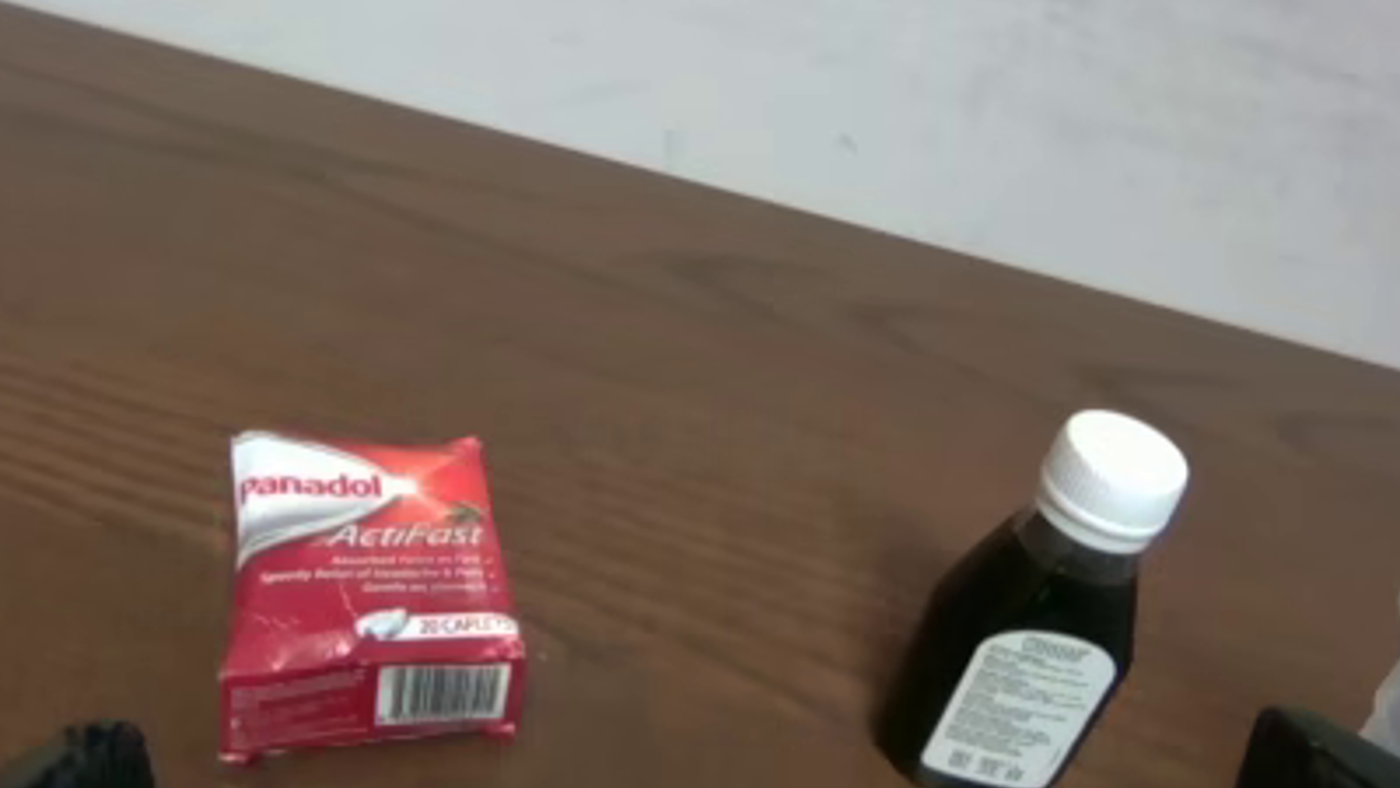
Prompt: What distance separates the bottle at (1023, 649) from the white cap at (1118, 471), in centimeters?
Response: roughly 5.2 cm

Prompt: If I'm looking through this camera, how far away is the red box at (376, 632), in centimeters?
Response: roughly 26.7 cm

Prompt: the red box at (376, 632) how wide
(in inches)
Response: roughly 2.5 in

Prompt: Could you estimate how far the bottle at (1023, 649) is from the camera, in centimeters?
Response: roughly 27.6 cm

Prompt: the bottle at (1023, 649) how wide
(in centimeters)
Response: roughly 4.7 cm

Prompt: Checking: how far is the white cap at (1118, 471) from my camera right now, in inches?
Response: roughly 10.1 in

